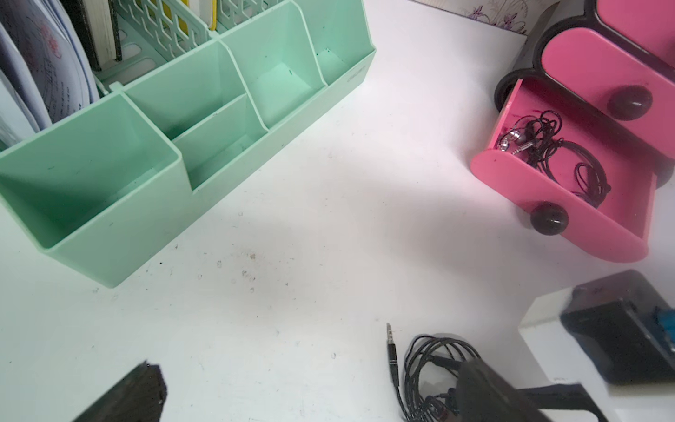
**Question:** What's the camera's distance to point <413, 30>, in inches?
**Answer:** The distance between the lens and point <413, 30> is 17.1 inches.

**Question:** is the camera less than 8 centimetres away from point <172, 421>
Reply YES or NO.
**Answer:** NO

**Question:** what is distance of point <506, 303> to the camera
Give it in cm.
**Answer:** Point <506, 303> has a depth from the camera of 30.8 centimetres.

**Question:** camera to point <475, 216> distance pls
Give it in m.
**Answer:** Point <475, 216> sits 0.339 metres from the camera.

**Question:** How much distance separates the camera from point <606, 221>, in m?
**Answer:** The range from the camera to point <606, 221> is 0.313 metres.

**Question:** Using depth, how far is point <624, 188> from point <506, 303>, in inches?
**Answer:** Measured point to point, point <624, 188> and point <506, 303> are 8.3 inches apart.

